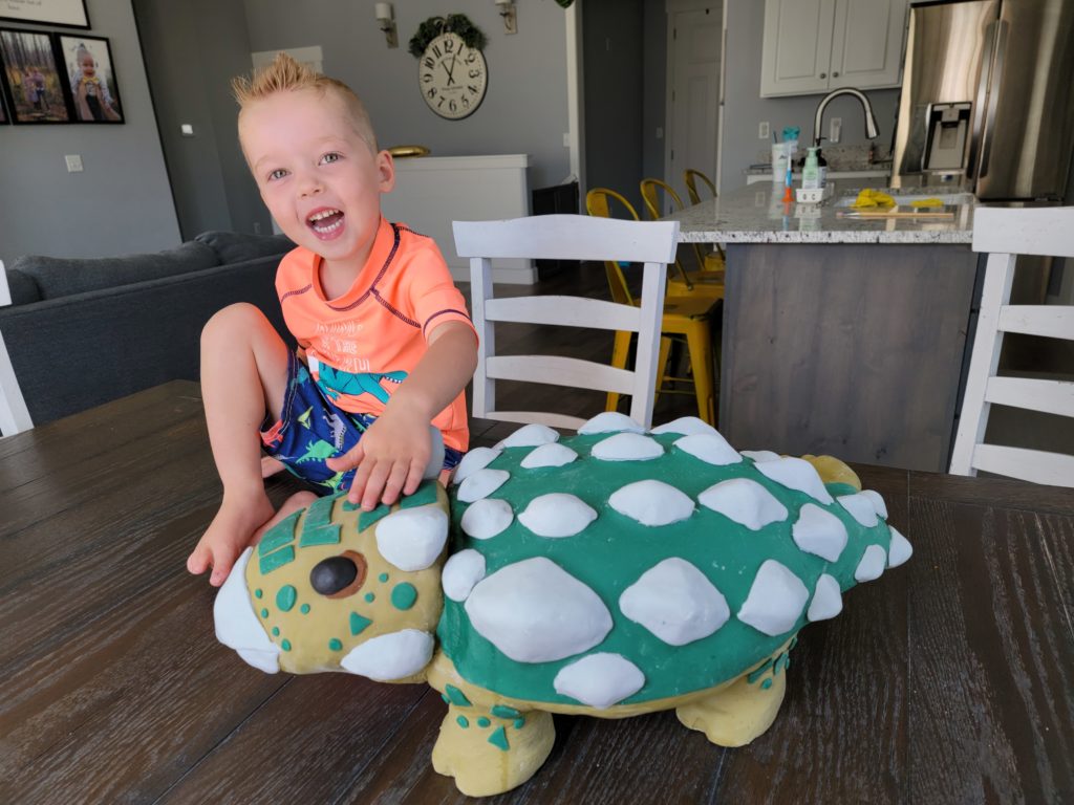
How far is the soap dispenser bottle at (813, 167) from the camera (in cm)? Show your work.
Edges: (813, 146), (811, 189)
Real size: about 14.4 cm
Apparent size = sqrt((813 - 811)^2 + (189 - 146)^2) = 43 px
Focal length: about 680 px
Distance from the camera = focal length * real size / apparent size = 680 * 14.4 / 43 = 227.7 cm
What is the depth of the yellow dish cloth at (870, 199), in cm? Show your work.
Edges: (852, 203), (896, 202)
Real size: about 13.7 cm
Apparent size = sqrt((896 - 852)^2 + (203 - 202)^2) = 44 px
Distance from the camera = focal length * real size / apparent size = 680 * 13.7 / 44 = 211.7 cm
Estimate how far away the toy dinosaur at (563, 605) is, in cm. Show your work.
Edges: (218, 640), (887, 509)
Real size: about 38.0 cm
Apparent size = sqrt((887 - 218)^2 + (640 - 509)^2) = 682 px
Distance from the camera = focal length * real size / apparent size = 680 * 38.0 / 682 = 37.9 cm
